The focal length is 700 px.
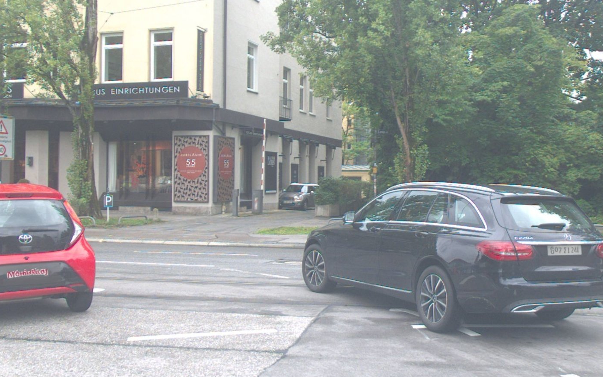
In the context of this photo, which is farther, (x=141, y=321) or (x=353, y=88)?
(x=353, y=88)

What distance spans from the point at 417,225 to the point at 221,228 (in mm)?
16601

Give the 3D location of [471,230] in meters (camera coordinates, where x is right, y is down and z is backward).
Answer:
(1.67, 0.39, -6.81)

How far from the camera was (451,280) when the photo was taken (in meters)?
6.91

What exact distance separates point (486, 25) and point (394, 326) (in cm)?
2917

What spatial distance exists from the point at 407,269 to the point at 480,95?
18773mm

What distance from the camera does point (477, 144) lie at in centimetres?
2632

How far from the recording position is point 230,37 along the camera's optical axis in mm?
31603

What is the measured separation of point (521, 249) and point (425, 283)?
1418 millimetres

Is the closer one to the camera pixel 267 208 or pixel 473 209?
pixel 473 209

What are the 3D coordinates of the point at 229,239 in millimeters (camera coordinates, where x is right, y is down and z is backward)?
(-2012, 1362, -19639)

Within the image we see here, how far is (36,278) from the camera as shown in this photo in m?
7.54

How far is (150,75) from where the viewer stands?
31484 millimetres

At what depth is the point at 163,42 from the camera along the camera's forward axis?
38732mm

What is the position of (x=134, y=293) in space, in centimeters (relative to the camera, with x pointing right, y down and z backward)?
(-228, 136, -970)

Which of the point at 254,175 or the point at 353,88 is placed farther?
the point at 254,175

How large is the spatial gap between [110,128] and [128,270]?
836 inches

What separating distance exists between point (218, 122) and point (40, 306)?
23.1m

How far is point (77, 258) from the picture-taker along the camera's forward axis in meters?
7.70

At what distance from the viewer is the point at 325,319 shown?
313 inches

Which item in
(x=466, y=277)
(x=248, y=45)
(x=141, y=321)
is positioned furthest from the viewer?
(x=248, y=45)

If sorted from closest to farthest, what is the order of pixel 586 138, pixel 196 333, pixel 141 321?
1. pixel 196 333
2. pixel 141 321
3. pixel 586 138

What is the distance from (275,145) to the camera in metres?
36.7
